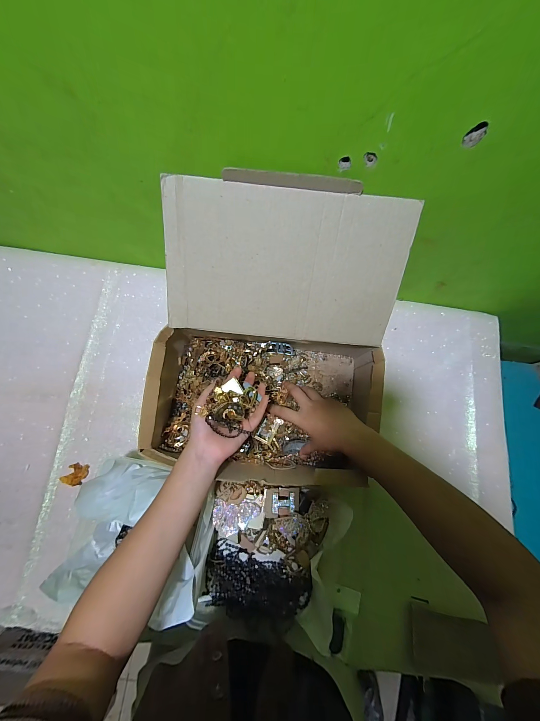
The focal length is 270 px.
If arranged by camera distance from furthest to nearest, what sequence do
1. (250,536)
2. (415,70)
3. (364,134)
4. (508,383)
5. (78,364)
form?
(508,383) → (78,364) → (250,536) → (364,134) → (415,70)

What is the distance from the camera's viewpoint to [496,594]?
22.6 centimetres

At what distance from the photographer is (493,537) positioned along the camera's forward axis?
0.252 metres

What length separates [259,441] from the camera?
0.435 meters

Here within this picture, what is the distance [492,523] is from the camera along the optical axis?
26.3 centimetres

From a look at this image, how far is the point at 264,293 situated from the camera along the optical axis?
0.377 meters

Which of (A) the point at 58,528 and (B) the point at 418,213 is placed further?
(A) the point at 58,528

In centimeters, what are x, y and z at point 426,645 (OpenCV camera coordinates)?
(23.1, 42.0, 39.6)

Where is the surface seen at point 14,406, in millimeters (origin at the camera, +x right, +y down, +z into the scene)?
(-440, 80, 462)

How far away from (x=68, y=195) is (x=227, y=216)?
0.252m

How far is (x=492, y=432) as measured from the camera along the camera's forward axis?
0.469m

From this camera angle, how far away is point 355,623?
410mm

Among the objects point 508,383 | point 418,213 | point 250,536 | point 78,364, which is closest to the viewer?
point 418,213

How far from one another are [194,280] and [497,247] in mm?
429

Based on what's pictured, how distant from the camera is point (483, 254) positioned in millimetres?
395

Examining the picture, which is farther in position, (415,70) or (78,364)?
(78,364)

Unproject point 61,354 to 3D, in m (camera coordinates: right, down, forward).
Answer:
(-0.378, -0.011, 0.487)

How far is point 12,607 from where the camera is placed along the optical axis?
15.58 inches

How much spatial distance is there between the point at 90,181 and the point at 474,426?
0.712m

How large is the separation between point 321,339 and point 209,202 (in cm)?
23.2

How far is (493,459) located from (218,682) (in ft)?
1.643

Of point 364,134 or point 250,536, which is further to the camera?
point 250,536

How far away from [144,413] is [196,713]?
0.935 ft
